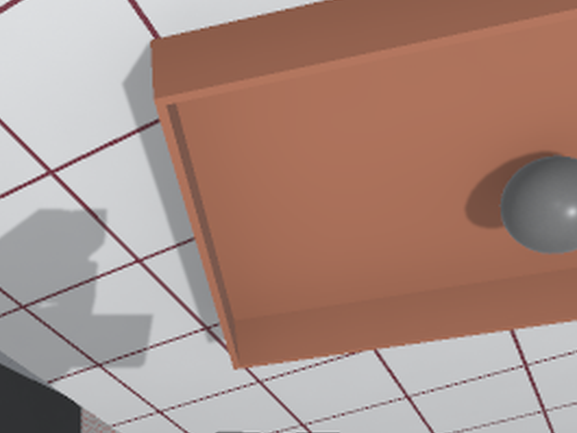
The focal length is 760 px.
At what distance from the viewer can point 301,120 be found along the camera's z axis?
0.224m

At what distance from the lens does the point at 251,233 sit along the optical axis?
0.258m

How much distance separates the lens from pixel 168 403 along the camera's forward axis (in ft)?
1.136

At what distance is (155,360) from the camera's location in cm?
31.6

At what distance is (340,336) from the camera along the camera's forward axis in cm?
28.8

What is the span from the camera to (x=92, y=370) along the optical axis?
316mm

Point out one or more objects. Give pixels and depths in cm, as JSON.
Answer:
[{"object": "ball", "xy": [556, 205], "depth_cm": 23.3}, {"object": "tray", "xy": [438, 135], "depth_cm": 23.8}]
